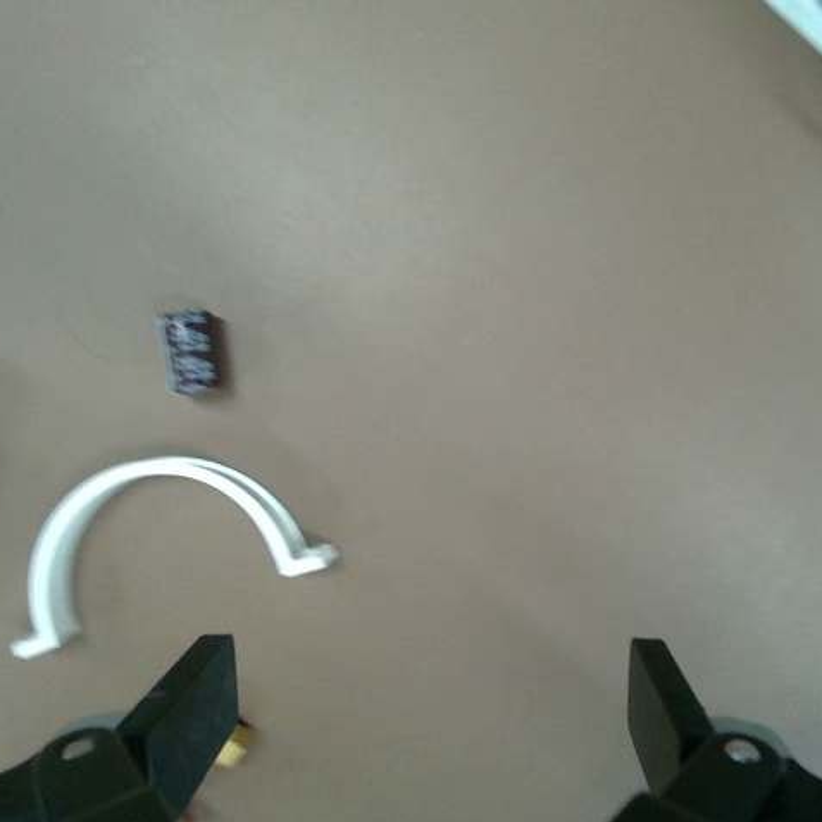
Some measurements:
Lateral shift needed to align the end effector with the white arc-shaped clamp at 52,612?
For the fingers to line up with the white arc-shaped clamp at 52,612, the hand should shift 0.246 m to the left.

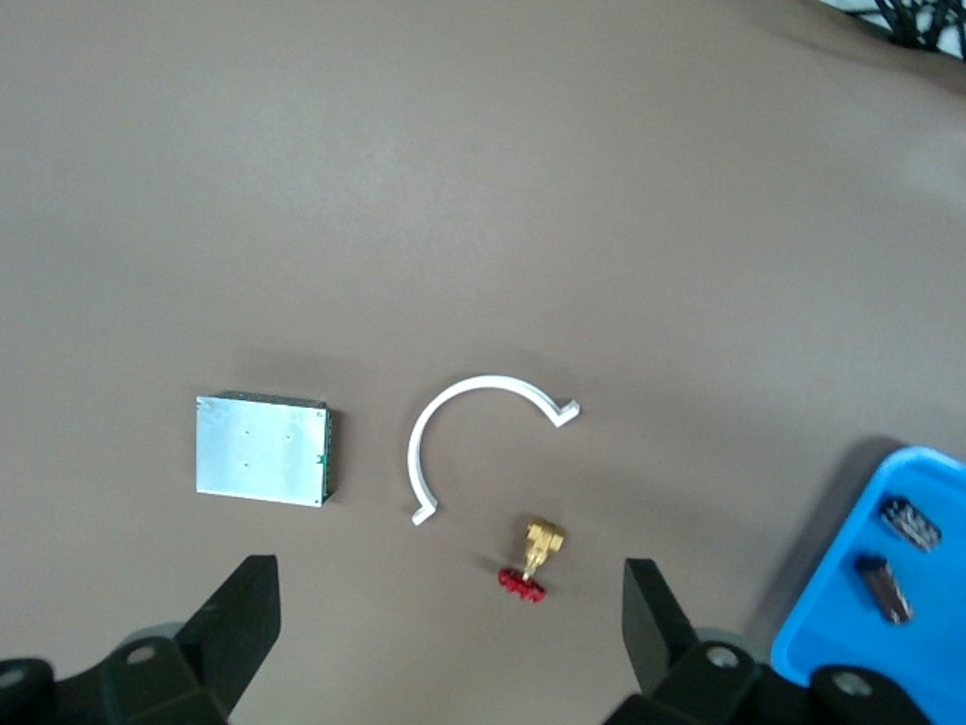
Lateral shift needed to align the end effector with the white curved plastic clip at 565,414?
For the fingers to line up with the white curved plastic clip at 565,414, the hand should shift 0.083 m to the right.

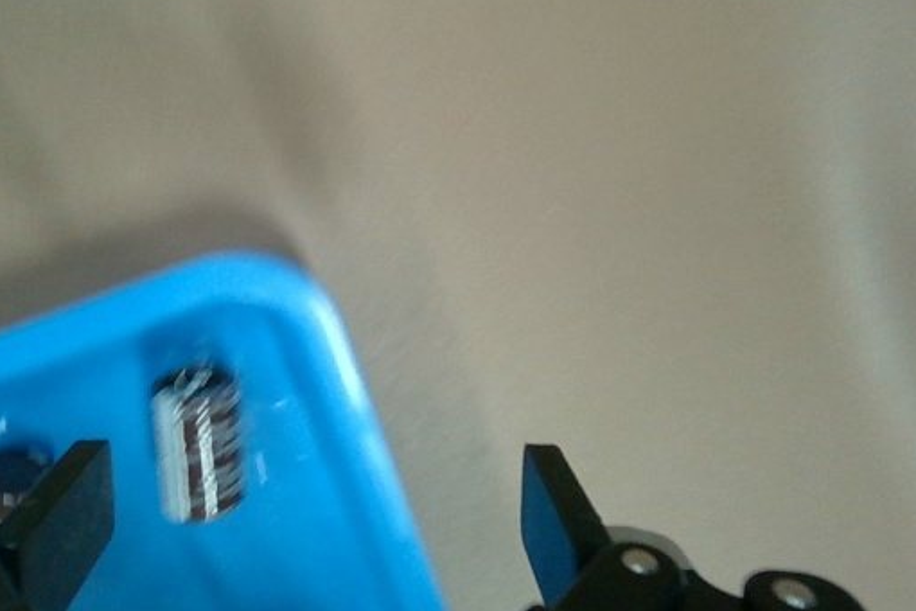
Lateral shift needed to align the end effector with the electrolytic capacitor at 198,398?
For the fingers to line up with the electrolytic capacitor at 198,398, the hand should shift 0.046 m to the left.

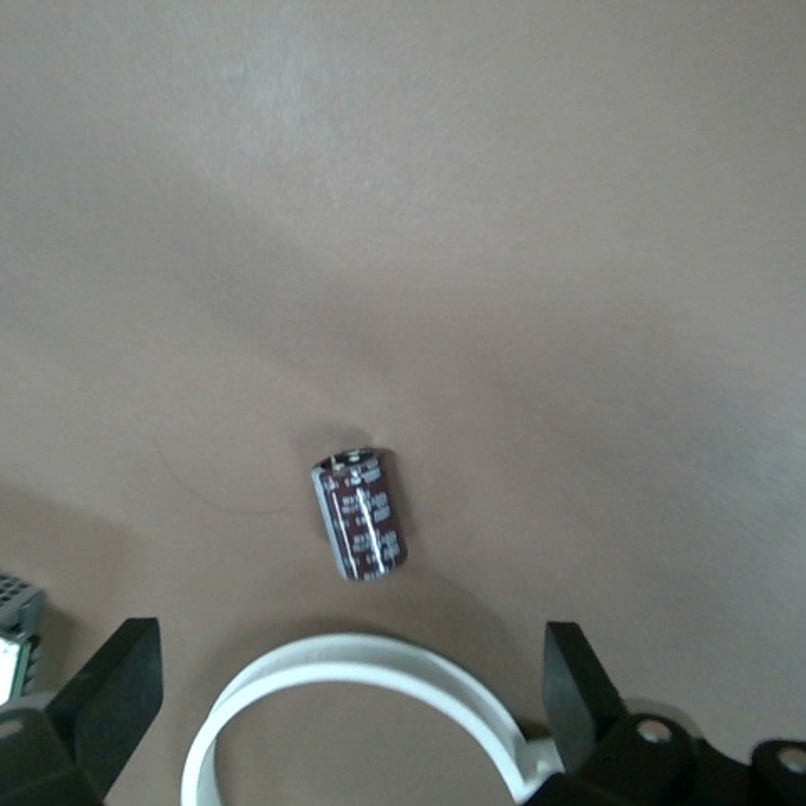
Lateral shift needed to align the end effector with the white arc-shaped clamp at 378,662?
For the fingers to line up with the white arc-shaped clamp at 378,662, the hand should shift 0.004 m to the right.

